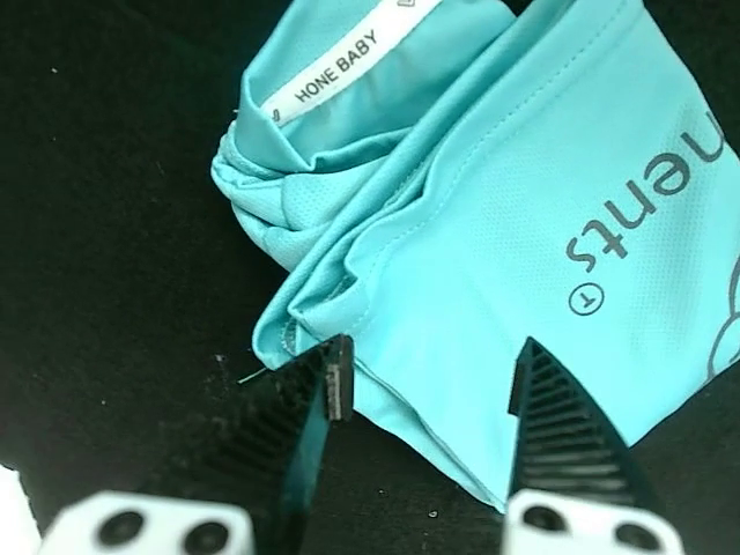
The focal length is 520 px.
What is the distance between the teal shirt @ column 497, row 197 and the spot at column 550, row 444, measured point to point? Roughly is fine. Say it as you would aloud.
Ten centimetres
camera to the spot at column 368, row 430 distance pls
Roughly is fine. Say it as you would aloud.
Twenty-four centimetres
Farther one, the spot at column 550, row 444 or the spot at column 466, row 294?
The spot at column 466, row 294
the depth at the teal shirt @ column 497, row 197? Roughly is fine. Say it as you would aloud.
Eighteen centimetres
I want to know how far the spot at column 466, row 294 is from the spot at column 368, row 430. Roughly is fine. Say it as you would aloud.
Nine centimetres
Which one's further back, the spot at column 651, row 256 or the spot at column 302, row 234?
The spot at column 651, row 256
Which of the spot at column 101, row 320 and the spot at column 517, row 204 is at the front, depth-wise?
The spot at column 517, row 204
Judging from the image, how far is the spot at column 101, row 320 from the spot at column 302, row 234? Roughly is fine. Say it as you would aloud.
Eleven centimetres
